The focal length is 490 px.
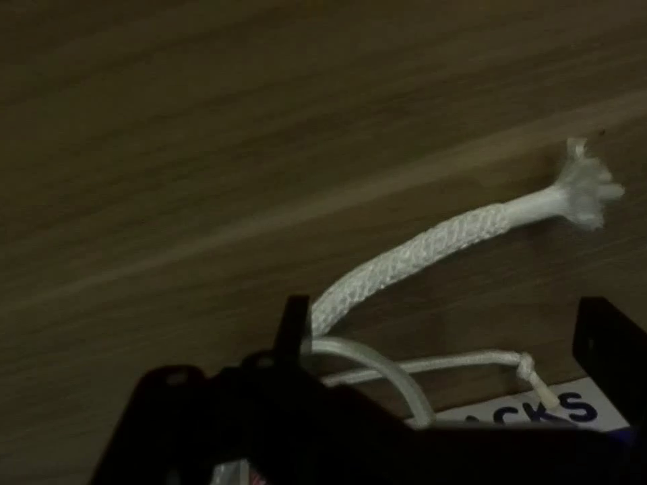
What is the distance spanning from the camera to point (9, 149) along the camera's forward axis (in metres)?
0.18

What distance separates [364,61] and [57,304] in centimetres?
15.9

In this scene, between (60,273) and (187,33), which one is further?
(60,273)

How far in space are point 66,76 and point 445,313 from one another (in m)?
0.18

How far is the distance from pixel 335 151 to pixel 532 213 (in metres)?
0.09

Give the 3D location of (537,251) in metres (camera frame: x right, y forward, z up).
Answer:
(0.100, 0.225, -0.004)

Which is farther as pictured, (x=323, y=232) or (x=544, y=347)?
(x=544, y=347)

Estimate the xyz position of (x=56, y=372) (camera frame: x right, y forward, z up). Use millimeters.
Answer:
(-120, 230, -59)

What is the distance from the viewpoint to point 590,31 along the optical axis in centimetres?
17.9

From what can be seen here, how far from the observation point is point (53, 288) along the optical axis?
0.21 metres

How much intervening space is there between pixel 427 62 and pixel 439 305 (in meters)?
0.11

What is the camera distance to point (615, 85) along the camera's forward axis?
0.19 metres

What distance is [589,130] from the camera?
19.8cm

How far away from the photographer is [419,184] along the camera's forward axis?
203 mm

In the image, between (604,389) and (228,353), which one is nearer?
(604,389)

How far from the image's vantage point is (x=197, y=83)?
0.580 feet

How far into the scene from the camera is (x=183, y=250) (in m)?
0.21

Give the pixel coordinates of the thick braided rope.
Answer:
(407, 259)

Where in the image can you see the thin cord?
[458,361]
